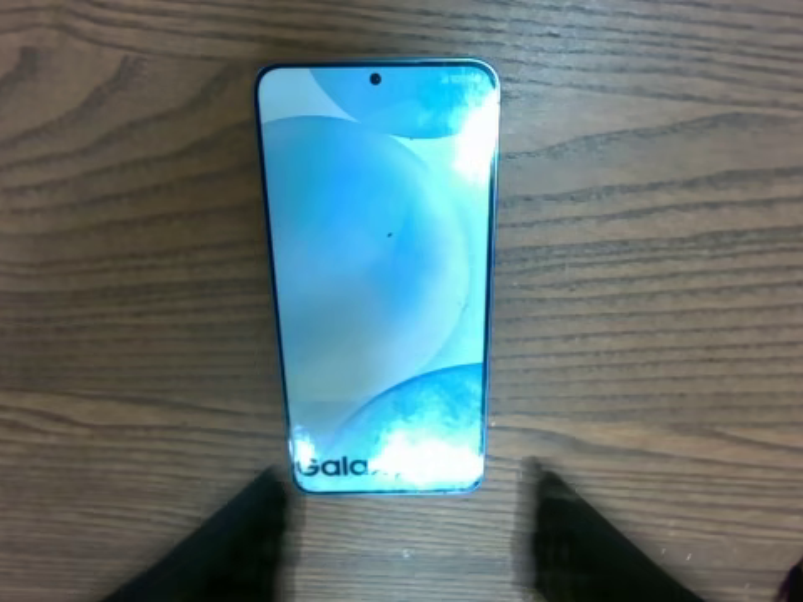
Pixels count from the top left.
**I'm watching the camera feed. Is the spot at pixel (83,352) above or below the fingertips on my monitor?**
above

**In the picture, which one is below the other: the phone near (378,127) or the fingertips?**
the fingertips

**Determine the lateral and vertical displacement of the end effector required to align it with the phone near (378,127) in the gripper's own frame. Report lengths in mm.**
left by 11, up by 47

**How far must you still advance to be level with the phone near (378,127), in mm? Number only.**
102

